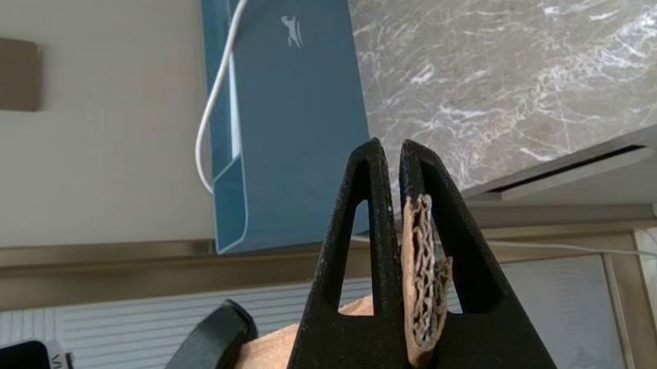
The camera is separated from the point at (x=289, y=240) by 26 inches.
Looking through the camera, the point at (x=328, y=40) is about 29 inches away.
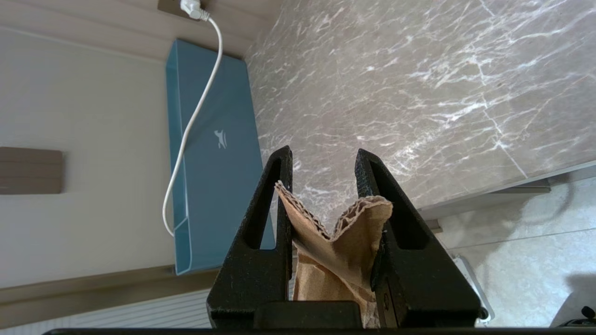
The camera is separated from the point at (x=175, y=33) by 30 inches.
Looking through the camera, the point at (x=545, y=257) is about 39 inches away.
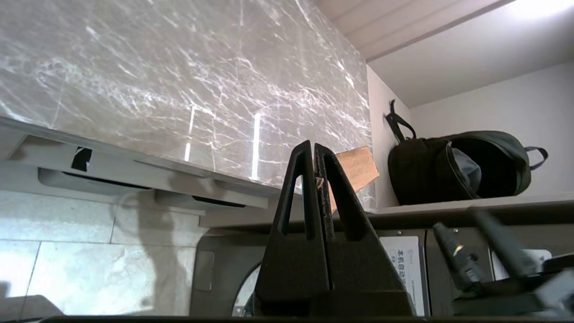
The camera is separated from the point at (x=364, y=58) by 42 inches.
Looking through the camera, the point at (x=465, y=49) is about 38 inches away.
